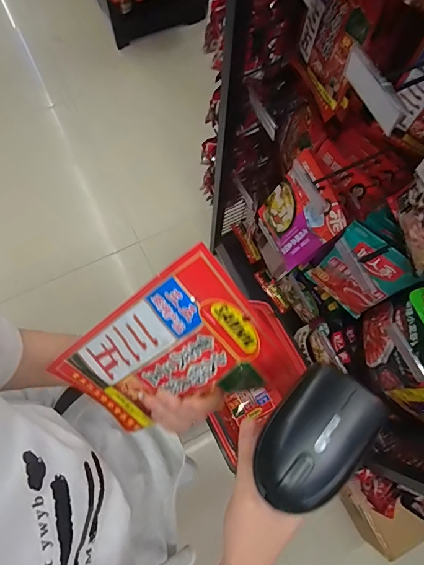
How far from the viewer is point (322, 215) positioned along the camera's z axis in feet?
2.360

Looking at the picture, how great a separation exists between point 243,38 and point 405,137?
323 millimetres

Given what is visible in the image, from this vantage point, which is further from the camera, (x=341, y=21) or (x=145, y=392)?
(x=341, y=21)

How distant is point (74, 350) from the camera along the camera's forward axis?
0.367 metres

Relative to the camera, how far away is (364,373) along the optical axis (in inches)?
36.86

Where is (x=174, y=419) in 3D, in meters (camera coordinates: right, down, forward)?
(-0.036, 0.133, 0.358)

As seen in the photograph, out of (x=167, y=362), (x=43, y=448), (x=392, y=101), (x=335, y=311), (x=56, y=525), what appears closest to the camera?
(x=56, y=525)

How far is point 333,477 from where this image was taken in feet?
0.813

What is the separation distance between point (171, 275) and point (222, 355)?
86 millimetres

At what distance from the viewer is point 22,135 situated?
5.611ft

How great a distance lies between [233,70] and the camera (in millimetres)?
663

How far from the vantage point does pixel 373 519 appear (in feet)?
3.898

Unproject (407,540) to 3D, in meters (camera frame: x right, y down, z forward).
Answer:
(0.589, 0.777, 1.110)

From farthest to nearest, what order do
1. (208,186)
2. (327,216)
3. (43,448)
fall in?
(208,186), (327,216), (43,448)

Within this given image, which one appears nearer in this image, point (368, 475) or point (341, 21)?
point (341, 21)

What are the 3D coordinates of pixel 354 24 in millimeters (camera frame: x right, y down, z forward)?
(203, -368, 526)

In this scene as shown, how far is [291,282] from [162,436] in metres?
0.699

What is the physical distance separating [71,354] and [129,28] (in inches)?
81.10

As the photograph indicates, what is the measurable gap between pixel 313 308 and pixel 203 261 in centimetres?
80.1

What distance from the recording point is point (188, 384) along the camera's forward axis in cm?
34.6

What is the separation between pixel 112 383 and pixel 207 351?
0.356 ft

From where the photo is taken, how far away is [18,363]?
1.299 feet

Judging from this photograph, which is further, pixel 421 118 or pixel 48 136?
pixel 48 136
